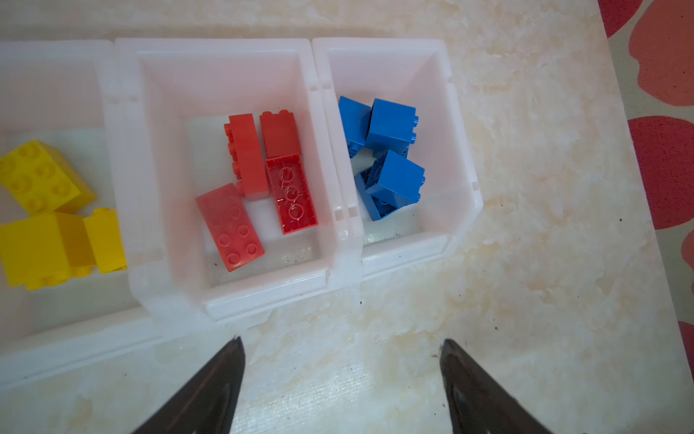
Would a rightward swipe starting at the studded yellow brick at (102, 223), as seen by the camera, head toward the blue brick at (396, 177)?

yes

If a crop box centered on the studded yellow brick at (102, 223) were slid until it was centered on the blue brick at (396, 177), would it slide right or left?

right

